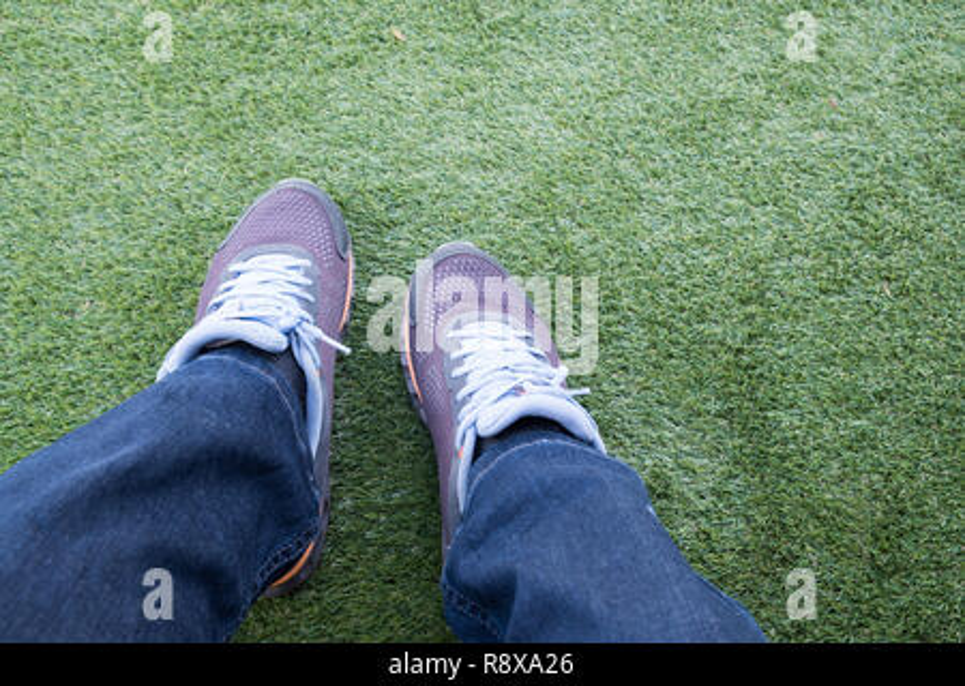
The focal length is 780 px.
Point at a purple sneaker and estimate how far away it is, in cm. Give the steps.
Location: (281, 309)
Endpoints: (277, 185), (299, 584)
Apparent size = sqrt((299 - 277)^2 + (584 - 185)^2) = 400 px
True size ≈ 29.8 cm
Depth = focal length * true size / apparent size = 780 * 29.8 / 400 = 58.1 cm
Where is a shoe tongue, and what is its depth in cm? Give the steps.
Location: (539, 410)
Endpoints: (481, 412), (595, 423)
Apparent size = sqrt((595 - 481)^2 + (423 - 412)^2) = 115 px
True size ≈ 7.0 cm
Depth = focal length * true size / apparent size = 780 * 7.0 / 115 = 47.5 cm
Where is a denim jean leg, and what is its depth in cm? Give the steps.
Location: (575, 554)
Endpoints: (468, 511), (760, 635)
Apparent size = sqrt((760 - 468)^2 + (635 - 511)^2) = 317 px
True size ≈ 16.6 cm
Depth = focal length * true size / apparent size = 780 * 16.6 / 317 = 40.8 cm
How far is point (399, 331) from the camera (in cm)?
62.1
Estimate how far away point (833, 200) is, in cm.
65.6
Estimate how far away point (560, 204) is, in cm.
63.5
